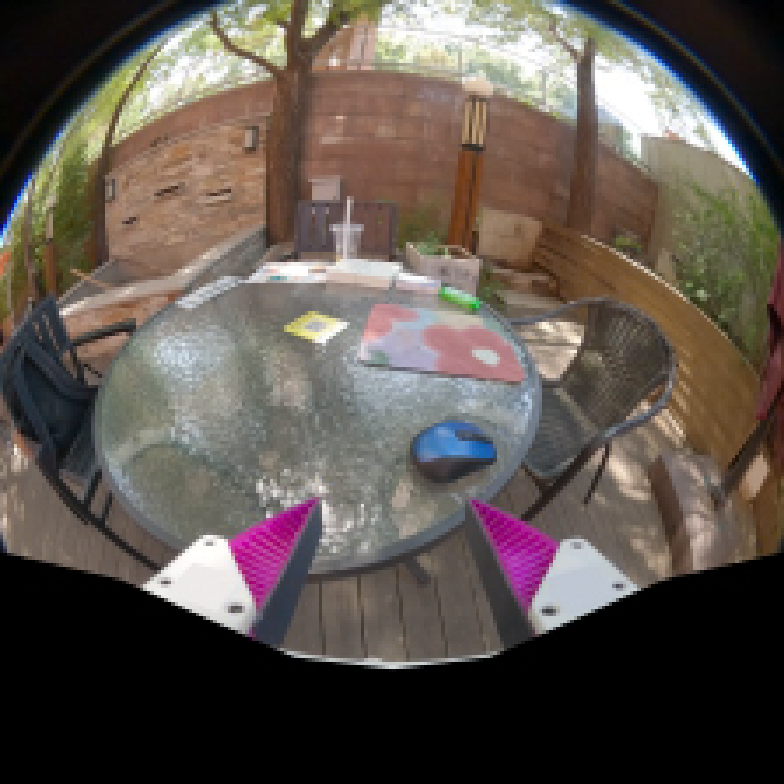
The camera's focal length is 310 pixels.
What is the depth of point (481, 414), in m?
0.38
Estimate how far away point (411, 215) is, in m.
2.96
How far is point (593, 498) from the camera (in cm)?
108.0
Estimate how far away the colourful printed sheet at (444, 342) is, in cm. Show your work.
True size ≈ 25.6 cm
Endpoints: (365, 332), (514, 352)
Size in the image = √((514 - 365)² + (352 - 332)²) = 150 px
Distance from the camera = focal length · true size / size in the image = 310 · 25.6 / 150 = 52.9 cm
